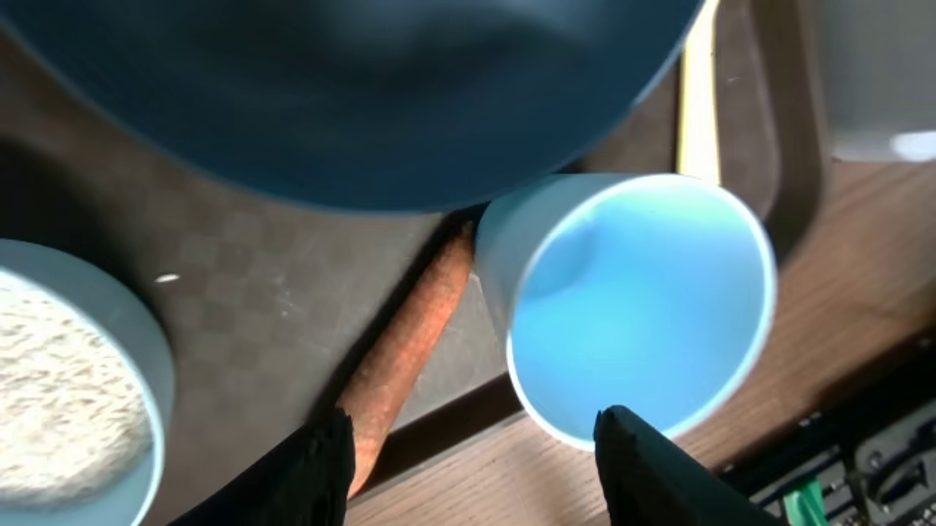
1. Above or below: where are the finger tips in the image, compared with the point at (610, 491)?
Above
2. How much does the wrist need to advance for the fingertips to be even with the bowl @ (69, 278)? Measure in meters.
0.054 m
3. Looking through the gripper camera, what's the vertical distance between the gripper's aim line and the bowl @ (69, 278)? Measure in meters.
Up 0.006 m
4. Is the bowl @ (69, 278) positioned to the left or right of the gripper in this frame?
Left
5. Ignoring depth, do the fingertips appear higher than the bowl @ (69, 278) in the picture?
No
